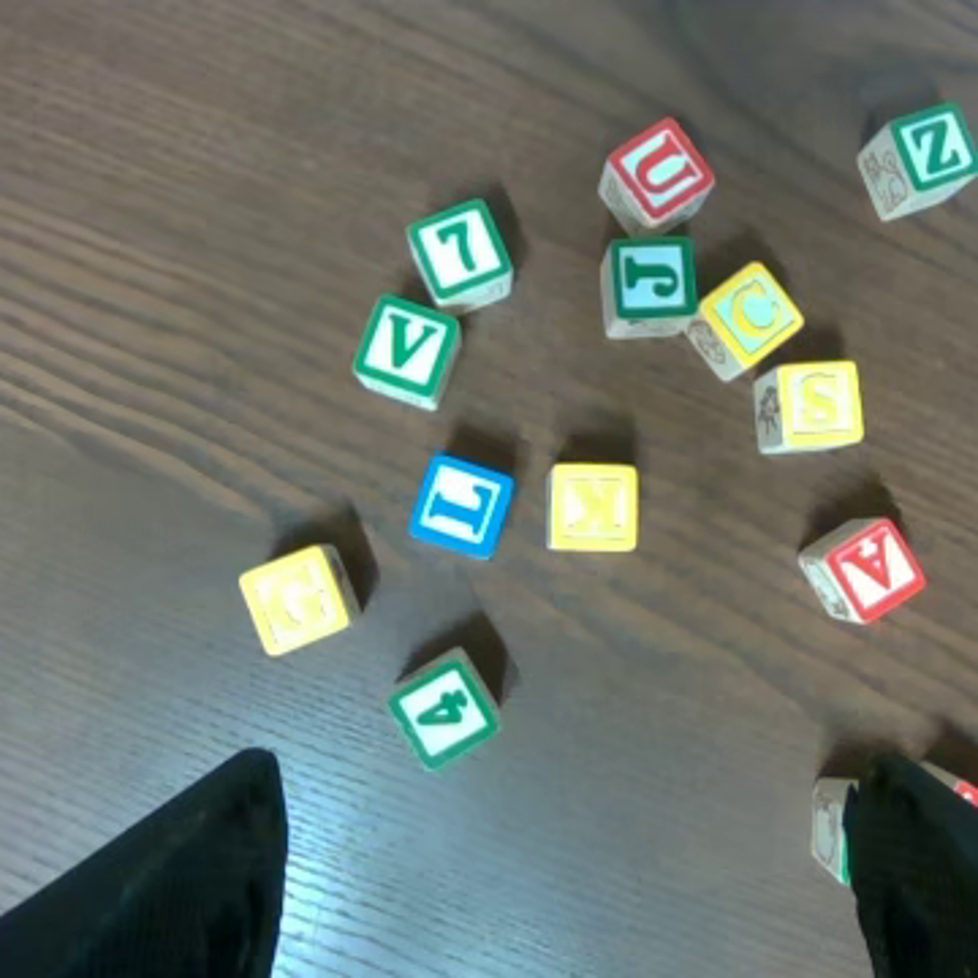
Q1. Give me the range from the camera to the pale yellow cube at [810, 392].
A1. 32.2 cm.

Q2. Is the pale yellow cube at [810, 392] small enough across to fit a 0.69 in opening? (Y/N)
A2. N.

